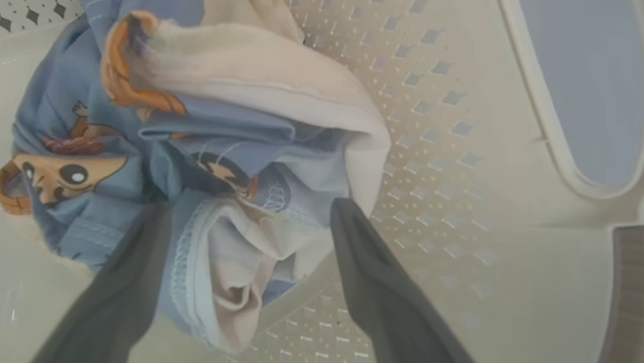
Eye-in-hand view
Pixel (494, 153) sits 6.7 inches from the camera.
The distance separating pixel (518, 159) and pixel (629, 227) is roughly 1.6 inches.
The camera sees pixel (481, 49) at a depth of 6.0 inches.
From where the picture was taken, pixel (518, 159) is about 6.5 inches away.
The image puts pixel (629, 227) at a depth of 5.6 inches.
